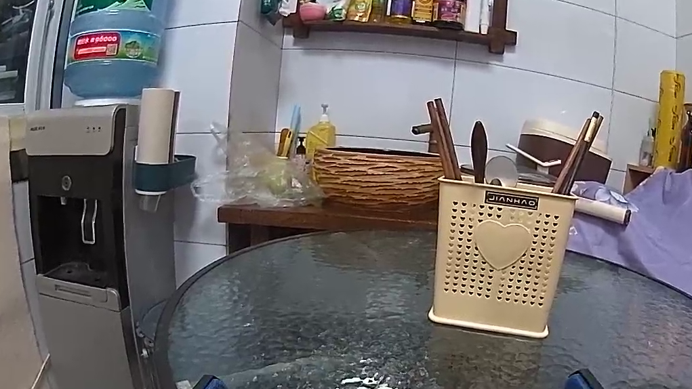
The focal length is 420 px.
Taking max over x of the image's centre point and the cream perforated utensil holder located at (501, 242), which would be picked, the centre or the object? the object
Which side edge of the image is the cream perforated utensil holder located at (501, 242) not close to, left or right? left
